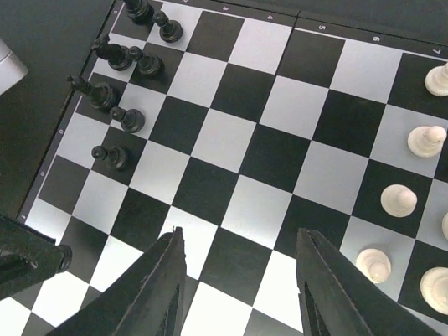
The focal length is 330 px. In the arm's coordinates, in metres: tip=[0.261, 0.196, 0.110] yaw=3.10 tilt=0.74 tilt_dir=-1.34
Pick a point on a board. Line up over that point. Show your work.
Board: at (281, 111)
Going straight down, the gripper lands at: (277, 237)
Offset right in the image ≈ 0.005 m
Offset up in the image ≈ 0.069 m
Image right, in the arm's axes = (cos(yaw), sin(yaw)) = (cos(3.10), sin(3.10)) = (-0.999, 0.042)
Image up, in the arm's axes = (-sin(yaw), cos(yaw)) = (-0.042, -0.999)
Move = offset right × image right + offset up × image up = 0.005 × (-0.999, 0.042) + 0.069 × (-0.042, -0.999) = (-0.008, -0.069) m
Target = tip + move = (0.261, 0.196) + (-0.008, -0.069) = (0.253, 0.127) m
Distance to move = √((-0.008)² + (-0.069)²) = 0.069 m
Lined up already (within 0.02 m)? 0.069 ≥ 0.02, so no
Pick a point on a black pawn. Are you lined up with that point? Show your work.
Black pawn: at (172, 30)
Going straight down, the gripper lands at: (277, 237)
Offset right in the image ≈ -0.063 m
Offset up in the image ≈ 0.127 m
Image right, in the arm's axes = (cos(yaw), sin(yaw)) = (cos(3.10), sin(3.10)) = (-0.999, 0.042)
Image up, in the arm's axes = (-sin(yaw), cos(yaw)) = (-0.042, -0.999)
Move = offset right × image right + offset up × image up = -0.063 × (-0.999, 0.042) + 0.127 × (-0.042, -0.999) = (0.058, -0.130) m
Target = tip + move = (0.261, 0.196) + (0.058, -0.130) = (0.319, 0.066) m
Distance to move = √(0.058² + (-0.130)²) = 0.142 m
Lined up (within 0.02 m)? 0.142 ≥ 0.02, so no
